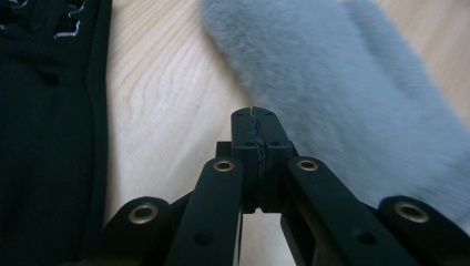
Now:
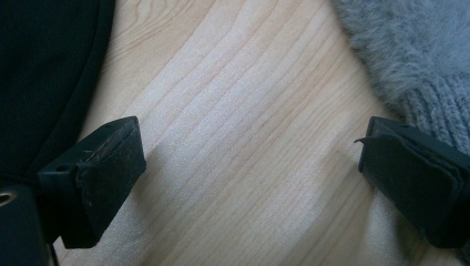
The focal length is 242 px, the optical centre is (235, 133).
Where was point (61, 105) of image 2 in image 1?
[75, 239]
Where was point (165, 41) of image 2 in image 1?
[164, 140]
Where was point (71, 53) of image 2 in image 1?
[74, 176]
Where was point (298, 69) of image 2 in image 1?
hidden
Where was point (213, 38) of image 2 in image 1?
[210, 133]
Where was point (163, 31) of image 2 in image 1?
[160, 129]
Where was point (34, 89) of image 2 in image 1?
[44, 225]
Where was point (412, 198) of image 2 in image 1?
on the gripper
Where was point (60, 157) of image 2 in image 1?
on the gripper
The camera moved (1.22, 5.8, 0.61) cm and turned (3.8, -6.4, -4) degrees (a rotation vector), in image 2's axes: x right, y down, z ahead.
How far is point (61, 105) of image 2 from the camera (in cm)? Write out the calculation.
In image 1: (75, 239)
Lens distortion: small
With the camera's turn undone = (75, 239) rotated by (-3.8, 6.4, 4) degrees = (100, 241)
Shift in y = 241 - 105 = 136 px
Pixels from centre = 241 - 133 = 108 px
Depth = (focal length * move down - pixels from centre * move ahead) / shift = (242 * 5.8 - 108 * 0.61) / 136 = (1403.6 - 65.88) / 136 = 1337.72 / 136 = 9.8 cm
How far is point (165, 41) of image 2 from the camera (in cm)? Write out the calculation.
In image 1: (164, 140)
Lens distortion: small
With the camera's turn undone = (164, 140) rotated by (-3.8, 6.4, 4) degrees = (191, 152)
Shift in y = 152 - 41 = 111 px
Pixels from centre = 152 - 133 = 19 px
Depth = (focal length * move down - pixels from centre * move ahead) / shift = (242 * 5.8 - 19 * 0.61) / 111 = (1403.6 - 11.59) / 111 = 1392.01 / 111 = 12.5 cm
